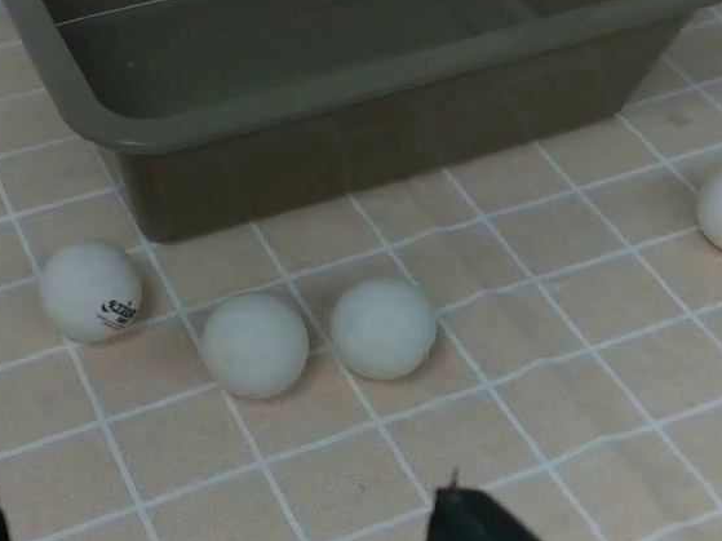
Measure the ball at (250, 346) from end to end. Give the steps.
Actual span ≈ 3.9 cm
Edges: (202, 346), (308, 346)
Span in the image = 308 − 202 = 106 px
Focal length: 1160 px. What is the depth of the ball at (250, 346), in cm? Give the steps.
Distance from the camera = focal length × actual span ÷ span in the image = 1160 × 3.9 ÷ 106 = 42.7 cm
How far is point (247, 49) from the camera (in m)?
0.590
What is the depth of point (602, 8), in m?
0.464
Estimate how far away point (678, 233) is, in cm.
51.0
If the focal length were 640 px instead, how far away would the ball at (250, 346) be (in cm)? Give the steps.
Distance from the camera = focal length × actual span ÷ span in the image = 640 × 3.9 ÷ 106 = 23.5 cm
